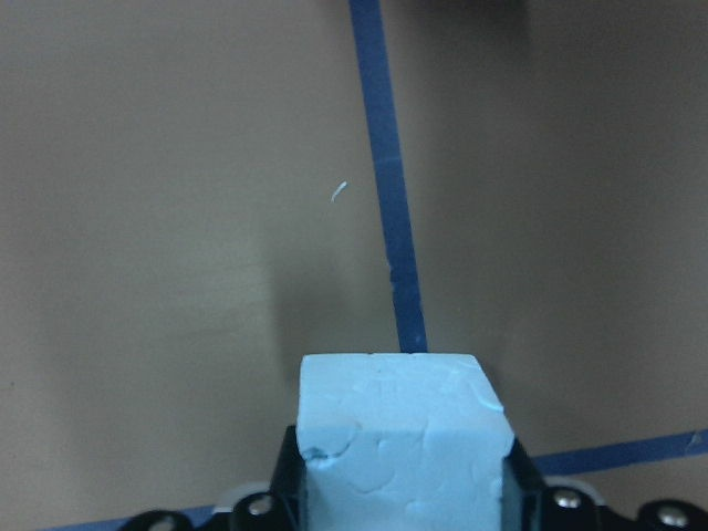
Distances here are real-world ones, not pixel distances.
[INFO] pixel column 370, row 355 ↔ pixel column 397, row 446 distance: 5 centimeters.
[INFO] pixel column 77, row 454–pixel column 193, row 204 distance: 10 centimeters.
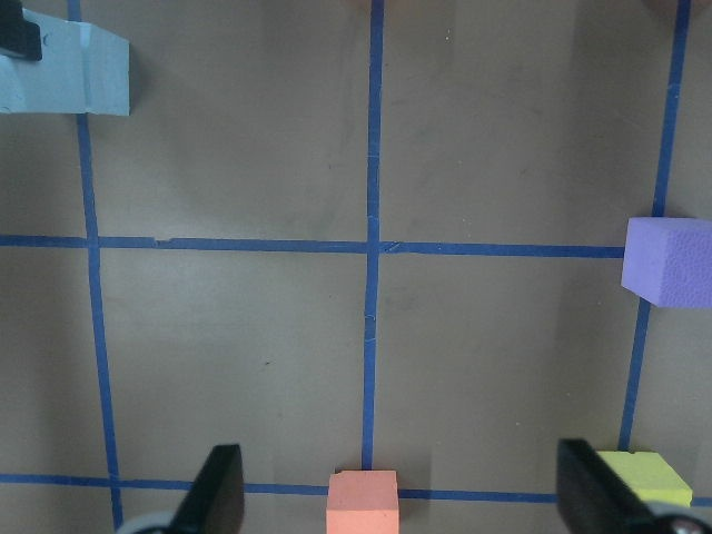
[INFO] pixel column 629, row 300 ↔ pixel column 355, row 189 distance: 25 centimeters.
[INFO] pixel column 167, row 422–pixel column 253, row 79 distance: 32 centimeters.
